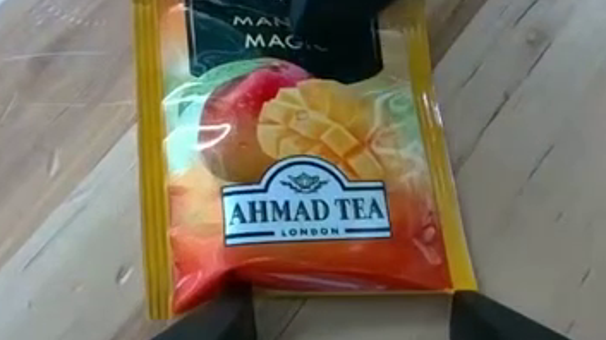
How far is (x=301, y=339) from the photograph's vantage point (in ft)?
0.34

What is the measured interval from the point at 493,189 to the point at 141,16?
0.08 metres

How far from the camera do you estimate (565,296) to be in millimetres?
108

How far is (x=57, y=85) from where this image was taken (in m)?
0.12

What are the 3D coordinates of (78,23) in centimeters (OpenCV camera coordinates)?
(-4.9, -3.2, 12.4)

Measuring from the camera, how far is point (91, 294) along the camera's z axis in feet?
0.34

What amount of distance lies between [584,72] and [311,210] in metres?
0.07

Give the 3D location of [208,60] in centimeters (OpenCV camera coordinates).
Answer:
(-2.0, -2.2, 11.9)

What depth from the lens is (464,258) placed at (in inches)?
4.27

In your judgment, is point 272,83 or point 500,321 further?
point 272,83

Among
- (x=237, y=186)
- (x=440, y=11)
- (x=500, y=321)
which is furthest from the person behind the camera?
(x=440, y=11)

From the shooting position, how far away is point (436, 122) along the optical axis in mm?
119

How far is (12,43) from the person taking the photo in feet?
0.40

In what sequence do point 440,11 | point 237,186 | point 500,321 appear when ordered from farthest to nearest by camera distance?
point 440,11
point 237,186
point 500,321

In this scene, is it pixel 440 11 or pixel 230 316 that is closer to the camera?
pixel 230 316

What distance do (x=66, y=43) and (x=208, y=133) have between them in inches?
1.54

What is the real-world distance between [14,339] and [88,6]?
72 millimetres

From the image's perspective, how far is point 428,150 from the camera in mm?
116

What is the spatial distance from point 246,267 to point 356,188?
0.087 ft

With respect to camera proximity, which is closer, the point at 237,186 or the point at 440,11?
the point at 237,186

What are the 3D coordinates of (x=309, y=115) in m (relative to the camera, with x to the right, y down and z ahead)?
(0.001, -0.011, 0.115)

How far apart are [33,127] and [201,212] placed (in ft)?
0.13

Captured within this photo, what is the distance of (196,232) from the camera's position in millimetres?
105
